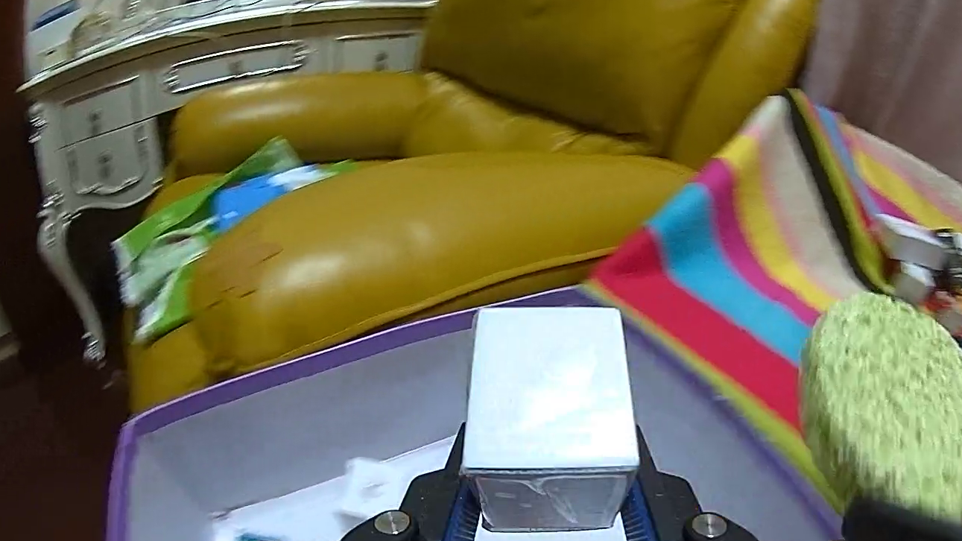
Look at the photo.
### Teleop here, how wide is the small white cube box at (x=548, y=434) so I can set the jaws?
Around 3.3 centimetres, I'd say.

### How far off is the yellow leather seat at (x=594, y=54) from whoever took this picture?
The yellow leather seat at (x=594, y=54) sits about 49.2 centimetres away.

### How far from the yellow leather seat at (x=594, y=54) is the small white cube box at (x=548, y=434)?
They're about 52.9 centimetres apart.

